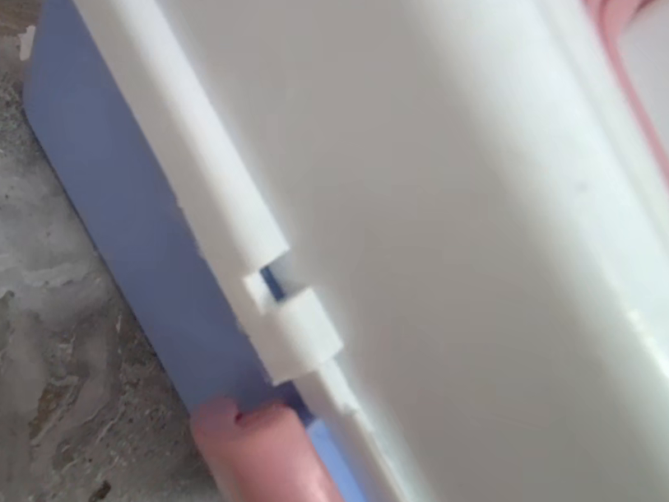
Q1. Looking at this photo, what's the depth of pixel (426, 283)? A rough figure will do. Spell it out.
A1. eight centimetres

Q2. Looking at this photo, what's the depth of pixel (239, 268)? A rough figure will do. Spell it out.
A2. ten centimetres

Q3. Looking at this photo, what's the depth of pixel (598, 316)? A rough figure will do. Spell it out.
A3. seven centimetres

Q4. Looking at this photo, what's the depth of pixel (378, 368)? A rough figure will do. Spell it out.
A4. nine centimetres

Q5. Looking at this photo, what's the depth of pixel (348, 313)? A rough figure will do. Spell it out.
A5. nine centimetres

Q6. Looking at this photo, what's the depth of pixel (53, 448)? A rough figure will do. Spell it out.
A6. thirteen centimetres

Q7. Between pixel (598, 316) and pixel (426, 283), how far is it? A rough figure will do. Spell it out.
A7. two centimetres

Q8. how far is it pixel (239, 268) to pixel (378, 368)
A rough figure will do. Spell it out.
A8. three centimetres

